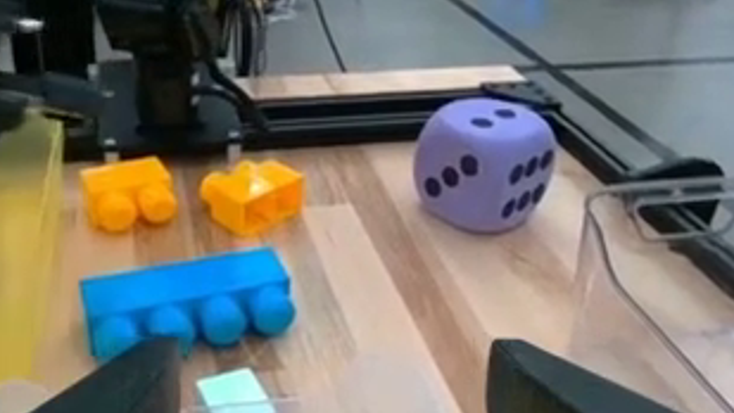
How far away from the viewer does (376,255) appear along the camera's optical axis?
57.2 centimetres

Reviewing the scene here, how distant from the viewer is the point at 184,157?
670 mm

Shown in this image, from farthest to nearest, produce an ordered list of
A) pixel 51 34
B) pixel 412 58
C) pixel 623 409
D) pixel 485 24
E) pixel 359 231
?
pixel 485 24, pixel 412 58, pixel 51 34, pixel 359 231, pixel 623 409

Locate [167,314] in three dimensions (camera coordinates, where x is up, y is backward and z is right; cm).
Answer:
(-6.4, -44.5, -11.8)

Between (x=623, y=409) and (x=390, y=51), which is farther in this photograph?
(x=390, y=51)

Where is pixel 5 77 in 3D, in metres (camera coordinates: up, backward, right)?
(0.072, -0.409, -0.200)

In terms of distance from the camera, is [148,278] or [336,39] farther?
[336,39]

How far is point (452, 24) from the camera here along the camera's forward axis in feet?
12.742

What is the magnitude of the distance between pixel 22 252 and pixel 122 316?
0.467 feet

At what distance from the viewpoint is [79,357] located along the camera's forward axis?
44.4cm

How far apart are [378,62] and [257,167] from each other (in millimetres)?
2832

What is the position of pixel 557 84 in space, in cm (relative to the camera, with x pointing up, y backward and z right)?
(49.8, -331.8, 76.2)

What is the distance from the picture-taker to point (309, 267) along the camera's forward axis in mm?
551

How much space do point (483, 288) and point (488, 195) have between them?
7.8 centimetres

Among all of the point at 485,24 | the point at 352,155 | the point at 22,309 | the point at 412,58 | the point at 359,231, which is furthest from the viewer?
the point at 485,24

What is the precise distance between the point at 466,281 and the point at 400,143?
0.217m

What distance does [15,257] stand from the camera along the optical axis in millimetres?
523

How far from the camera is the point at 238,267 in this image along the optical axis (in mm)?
487

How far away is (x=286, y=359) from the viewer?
1.519 ft

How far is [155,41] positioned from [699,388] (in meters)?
0.466

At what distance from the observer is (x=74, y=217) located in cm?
57.6

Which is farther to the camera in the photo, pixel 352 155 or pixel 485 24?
pixel 485 24

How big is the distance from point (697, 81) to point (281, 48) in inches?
68.95
